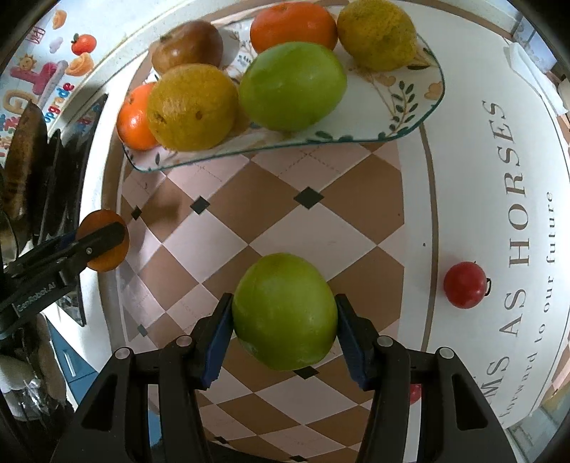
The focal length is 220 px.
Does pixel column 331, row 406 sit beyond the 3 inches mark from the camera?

yes

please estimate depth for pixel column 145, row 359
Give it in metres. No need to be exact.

The camera is 0.06 metres from pixel column 145, row 359.

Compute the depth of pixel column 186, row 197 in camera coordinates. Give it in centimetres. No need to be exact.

About 16 centimetres.

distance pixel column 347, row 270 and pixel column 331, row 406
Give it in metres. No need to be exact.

~0.11 metres

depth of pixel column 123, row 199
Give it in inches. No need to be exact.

Roughly 7 inches.

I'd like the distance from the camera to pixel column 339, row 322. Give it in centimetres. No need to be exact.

The camera is 10 centimetres from pixel column 339, row 322.

